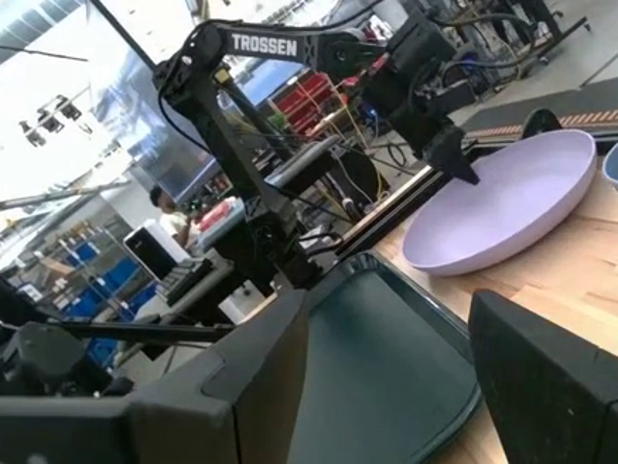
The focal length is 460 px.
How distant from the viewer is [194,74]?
2.200ft

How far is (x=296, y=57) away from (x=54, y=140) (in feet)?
14.258

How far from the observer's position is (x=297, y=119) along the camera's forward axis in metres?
4.633

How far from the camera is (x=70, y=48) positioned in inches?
167.72

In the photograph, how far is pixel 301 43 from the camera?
2.027 feet

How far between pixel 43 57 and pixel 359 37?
450.8cm

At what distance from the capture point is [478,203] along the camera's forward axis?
62.9 cm

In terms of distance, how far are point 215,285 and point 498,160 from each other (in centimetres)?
79.3

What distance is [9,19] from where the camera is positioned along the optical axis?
154.49 inches

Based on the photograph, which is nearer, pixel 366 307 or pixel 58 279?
pixel 366 307

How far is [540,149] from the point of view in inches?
22.61

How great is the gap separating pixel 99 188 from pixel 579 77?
434.4 centimetres

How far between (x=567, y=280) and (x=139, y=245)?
6.389ft

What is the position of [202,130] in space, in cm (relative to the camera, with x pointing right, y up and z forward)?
(-16.0, 15.4, 71.4)

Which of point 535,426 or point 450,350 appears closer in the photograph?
point 535,426

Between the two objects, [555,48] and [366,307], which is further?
[555,48]

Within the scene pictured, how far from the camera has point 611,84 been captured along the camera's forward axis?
3149 mm

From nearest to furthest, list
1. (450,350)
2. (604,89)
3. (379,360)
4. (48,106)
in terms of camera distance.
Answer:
(450,350) → (379,360) → (604,89) → (48,106)

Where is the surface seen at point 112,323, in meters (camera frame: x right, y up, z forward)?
(-0.309, -0.144, 0.751)

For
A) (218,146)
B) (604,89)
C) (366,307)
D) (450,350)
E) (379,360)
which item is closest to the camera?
(450,350)

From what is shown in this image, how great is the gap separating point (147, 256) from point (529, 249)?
6.123 feet

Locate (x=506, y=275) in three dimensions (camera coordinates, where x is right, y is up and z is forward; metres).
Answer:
(0.198, -0.043, 0.441)

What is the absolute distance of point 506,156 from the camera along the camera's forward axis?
627 millimetres
